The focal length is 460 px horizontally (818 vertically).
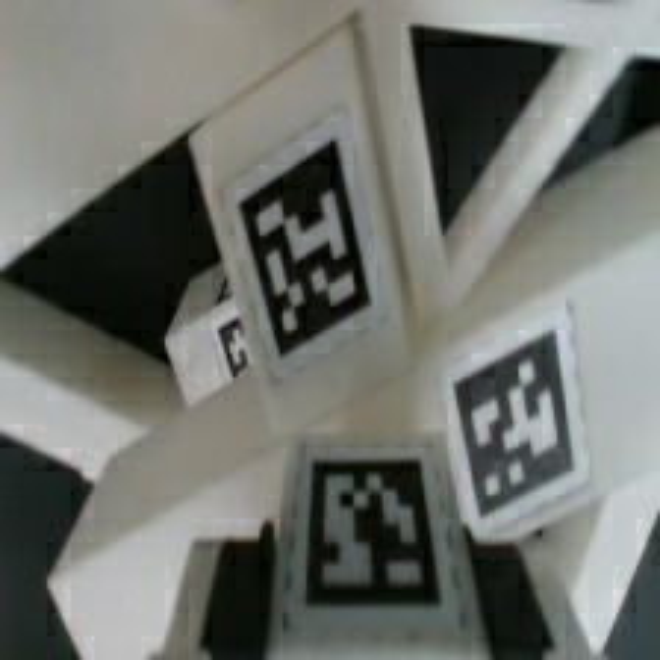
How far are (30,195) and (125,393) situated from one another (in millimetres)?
108

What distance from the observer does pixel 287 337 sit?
0.318ft

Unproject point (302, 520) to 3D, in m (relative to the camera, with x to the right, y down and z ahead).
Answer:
(-0.005, 0.017, 0.074)

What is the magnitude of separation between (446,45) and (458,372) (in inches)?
3.90

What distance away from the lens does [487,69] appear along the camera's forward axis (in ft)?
0.56

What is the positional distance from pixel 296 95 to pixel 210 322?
99 millimetres

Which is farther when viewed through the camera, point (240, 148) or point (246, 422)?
point (246, 422)

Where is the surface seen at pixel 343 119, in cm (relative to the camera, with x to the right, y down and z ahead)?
(0.2, -2.1, 8.6)

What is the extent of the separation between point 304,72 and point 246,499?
0.178 ft

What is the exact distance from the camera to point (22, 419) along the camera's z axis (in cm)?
18.9

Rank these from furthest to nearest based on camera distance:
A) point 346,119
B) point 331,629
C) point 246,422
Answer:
point 246,422, point 346,119, point 331,629

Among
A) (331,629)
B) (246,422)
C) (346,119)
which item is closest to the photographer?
(331,629)

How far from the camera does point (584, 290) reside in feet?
0.30

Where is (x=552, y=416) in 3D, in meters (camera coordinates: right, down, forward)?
(0.045, 0.011, 0.097)

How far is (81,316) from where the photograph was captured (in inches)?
8.26

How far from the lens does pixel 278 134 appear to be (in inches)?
3.44

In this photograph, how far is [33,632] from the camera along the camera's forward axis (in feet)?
0.83

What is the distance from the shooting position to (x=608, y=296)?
0.296ft

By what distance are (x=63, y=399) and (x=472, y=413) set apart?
0.16 meters

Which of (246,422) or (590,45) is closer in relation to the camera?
(590,45)

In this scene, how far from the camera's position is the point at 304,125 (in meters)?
0.09

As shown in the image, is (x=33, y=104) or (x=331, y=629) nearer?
(x=331, y=629)
